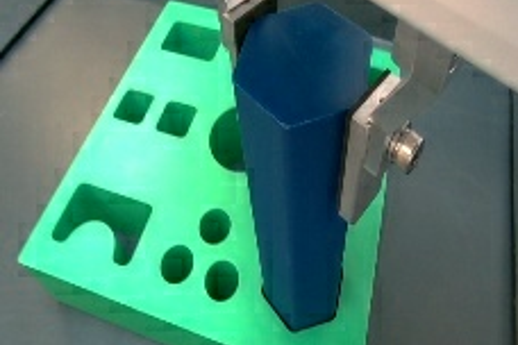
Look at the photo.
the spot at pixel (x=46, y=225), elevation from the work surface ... 2 inches
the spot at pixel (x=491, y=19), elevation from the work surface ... 9 inches
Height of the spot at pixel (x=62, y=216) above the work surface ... 2 inches
